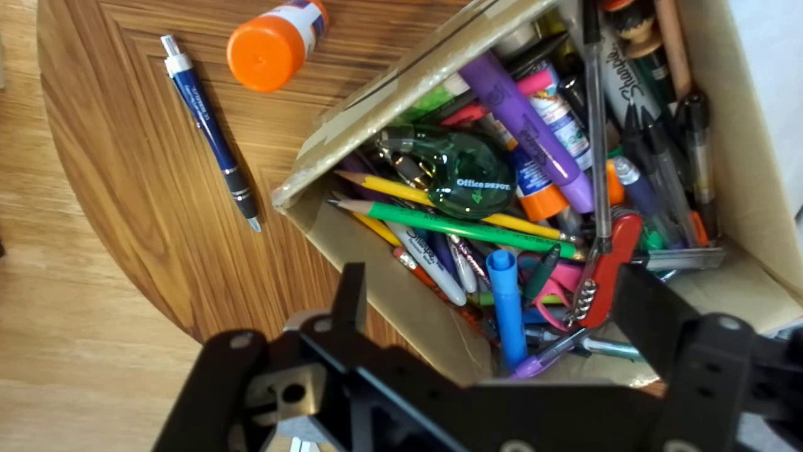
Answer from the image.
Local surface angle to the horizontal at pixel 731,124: 82 degrees
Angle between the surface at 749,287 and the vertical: 7 degrees
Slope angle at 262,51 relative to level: 2 degrees
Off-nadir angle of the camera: 32 degrees
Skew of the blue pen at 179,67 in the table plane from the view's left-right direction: 76 degrees
